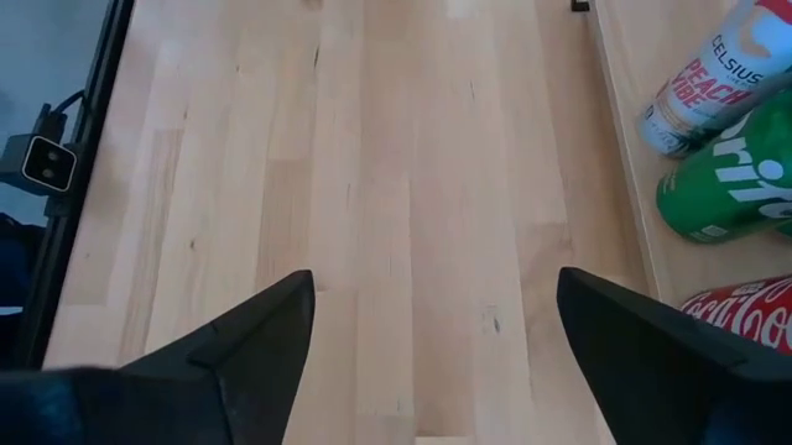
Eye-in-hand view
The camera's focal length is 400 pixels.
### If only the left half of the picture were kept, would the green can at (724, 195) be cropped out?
yes

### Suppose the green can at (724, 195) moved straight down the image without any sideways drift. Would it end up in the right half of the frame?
yes

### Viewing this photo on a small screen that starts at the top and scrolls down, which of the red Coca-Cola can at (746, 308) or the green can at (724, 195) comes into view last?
the red Coca-Cola can

